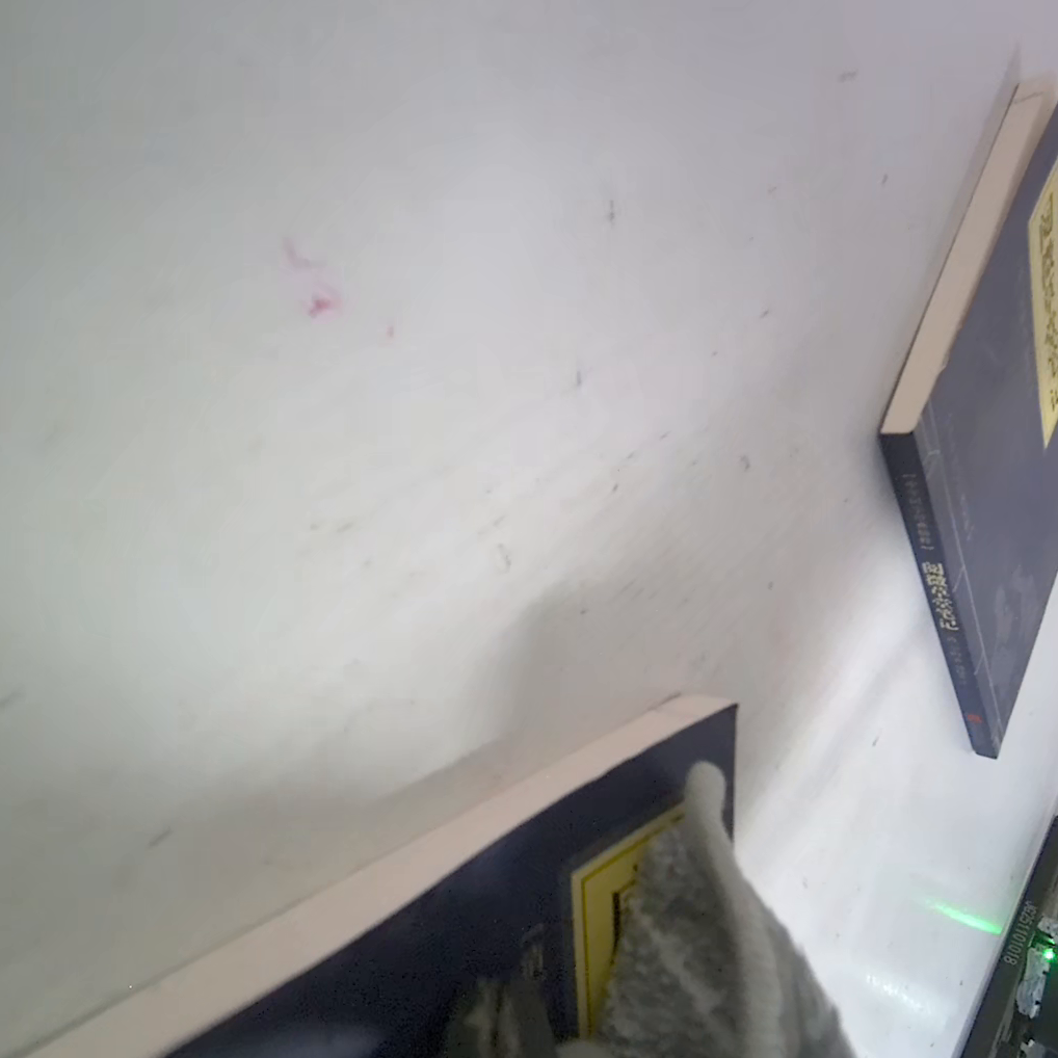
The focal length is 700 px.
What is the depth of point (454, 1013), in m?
0.086
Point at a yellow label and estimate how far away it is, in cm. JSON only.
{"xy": [1047, 218], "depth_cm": 20.8}
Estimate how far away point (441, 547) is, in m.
0.090
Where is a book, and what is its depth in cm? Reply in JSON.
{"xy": [984, 418], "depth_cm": 20.1}
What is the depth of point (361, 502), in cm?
8.2
